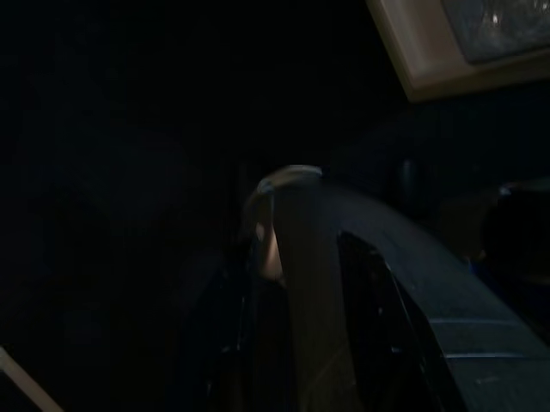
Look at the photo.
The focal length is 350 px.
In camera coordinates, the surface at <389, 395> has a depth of 72 mm.
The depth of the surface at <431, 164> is 611 mm.
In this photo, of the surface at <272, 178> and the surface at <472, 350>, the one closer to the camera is the surface at <472, 350>.
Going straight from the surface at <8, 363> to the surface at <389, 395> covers 741 mm.
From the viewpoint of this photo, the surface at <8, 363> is 586 mm away.
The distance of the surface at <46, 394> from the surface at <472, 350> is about 730 mm.
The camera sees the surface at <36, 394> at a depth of 592 mm.
